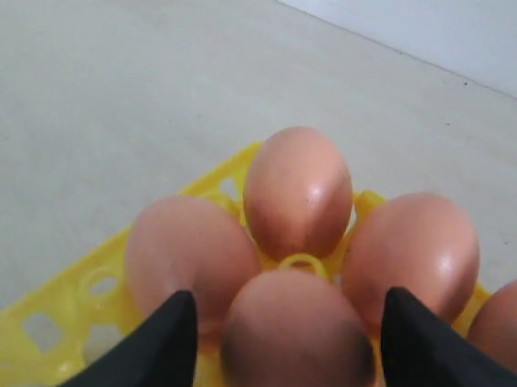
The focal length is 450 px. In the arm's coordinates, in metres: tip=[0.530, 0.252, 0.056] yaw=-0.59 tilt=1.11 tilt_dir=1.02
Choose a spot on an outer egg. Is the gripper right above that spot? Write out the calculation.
Outer egg: at (187, 245)
Going straight down, the gripper lands at: (288, 319)
Error right in the image ~ -0.031 m
Error up in the image ~ 0.024 m
Image right, in the arm's axes = (cos(yaw), sin(yaw)) = (cos(-0.59), sin(-0.59)) = (0.831, -0.556)
Image up, in the arm's axes = (-sin(yaw), cos(yaw)) = (0.556, 0.831)
Move = error right * image right + error up * image up = -0.031 * (0.831, -0.556) + 0.024 * (0.556, 0.831) = (-0.012, 0.037) m
Target = tip + move = (0.530, 0.252) + (-0.012, 0.037) = (0.518, 0.289) m
Distance to move = sqrt((-0.012)**2 + 0.037**2) = 0.039 m
Lined up (within 0.02 m)? 0.039 >= 0.02, so no
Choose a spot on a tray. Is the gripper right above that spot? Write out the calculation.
Tray: at (66, 323)
Going straight down, the gripper lands at: (288, 319)
Error right in the image ~ -0.080 m
Error up in the image ~ 0.019 m
Image right, in the arm's axes = (cos(yaw), sin(yaw)) = (cos(-0.59), sin(-0.59)) = (0.831, -0.556)
Image up, in the arm's axes = (-sin(yaw), cos(yaw)) = (0.556, 0.831)
Move = error right * image right + error up * image up = -0.080 * (0.831, -0.556) + 0.019 * (0.556, 0.831) = (-0.056, 0.060) m
Target = tip + move = (0.530, 0.252) + (-0.056, 0.060) = (0.474, 0.312) m
Distance to move = sqrt((-0.056)**2 + 0.060**2) = 0.082 m
Lined up (within 0.02 m)? 0.082 >= 0.02, so no
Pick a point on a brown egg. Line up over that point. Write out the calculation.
Brown egg: at (297, 191)
Going straight down, the gripper lands at: (288, 319)
Error right in the image ~ 0.003 m
Error up in the image ~ 0.050 m
Image right, in the arm's axes = (cos(yaw), sin(yaw)) = (cos(-0.59), sin(-0.59)) = (0.831, -0.556)
Image up, in the arm's axes = (-sin(yaw), cos(yaw)) = (0.556, 0.831)
Move = error right * image right + error up * image up = 0.003 * (0.831, -0.556) + 0.050 * (0.556, 0.831) = (0.030, 0.040) m
Target = tip + move = (0.530, 0.252) + (0.030, 0.040) = (0.560, 0.292) m
Distance to move = sqrt(0.030**2 + 0.040**2) = 0.050 m
Lined up before the move (within 0.02 m)? 0.050 >= 0.02, so no
